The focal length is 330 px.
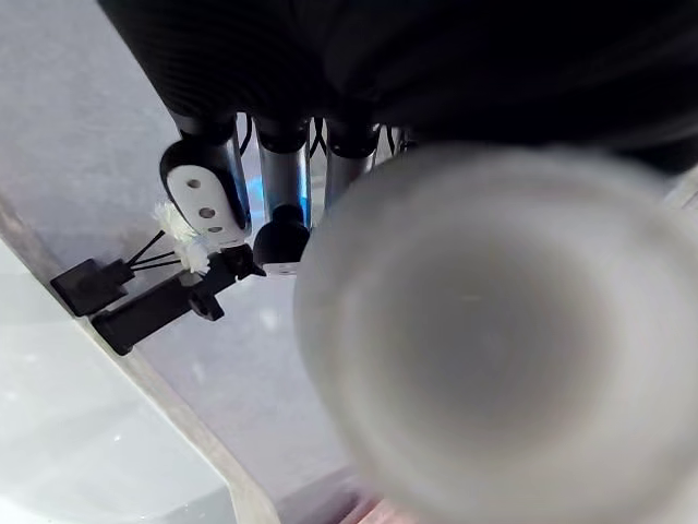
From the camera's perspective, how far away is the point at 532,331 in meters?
0.067

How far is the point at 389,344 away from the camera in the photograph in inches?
3.18

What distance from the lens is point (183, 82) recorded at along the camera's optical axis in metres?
0.065

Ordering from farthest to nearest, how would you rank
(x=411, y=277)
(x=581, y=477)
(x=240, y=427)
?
(x=240, y=427)
(x=411, y=277)
(x=581, y=477)

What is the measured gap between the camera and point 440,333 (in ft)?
0.249

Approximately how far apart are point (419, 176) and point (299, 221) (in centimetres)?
6.9

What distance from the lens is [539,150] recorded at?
0.191 feet

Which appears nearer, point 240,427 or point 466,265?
point 466,265

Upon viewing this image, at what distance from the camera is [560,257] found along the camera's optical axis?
0.065 metres

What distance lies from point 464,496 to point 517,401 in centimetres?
3.1

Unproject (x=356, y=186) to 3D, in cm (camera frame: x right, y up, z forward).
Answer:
(0.0, 2.0, 7.5)

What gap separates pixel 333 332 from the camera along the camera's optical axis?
8.8cm

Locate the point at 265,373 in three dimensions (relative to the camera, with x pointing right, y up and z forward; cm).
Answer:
(-17.7, -19.7, 63.1)

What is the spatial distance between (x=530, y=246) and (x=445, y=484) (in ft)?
0.201

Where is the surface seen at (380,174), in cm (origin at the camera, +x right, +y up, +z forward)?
(0.5, 2.1, 7.0)

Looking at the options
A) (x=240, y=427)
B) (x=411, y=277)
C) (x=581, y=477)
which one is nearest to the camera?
(x=581, y=477)

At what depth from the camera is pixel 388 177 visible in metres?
0.069

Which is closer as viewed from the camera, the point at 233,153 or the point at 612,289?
the point at 612,289

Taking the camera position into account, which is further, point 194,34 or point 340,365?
point 340,365

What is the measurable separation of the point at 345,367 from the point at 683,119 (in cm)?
8.1

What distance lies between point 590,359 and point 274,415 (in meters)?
0.683

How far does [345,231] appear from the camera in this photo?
7.8cm

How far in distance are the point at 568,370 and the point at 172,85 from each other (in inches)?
3.84
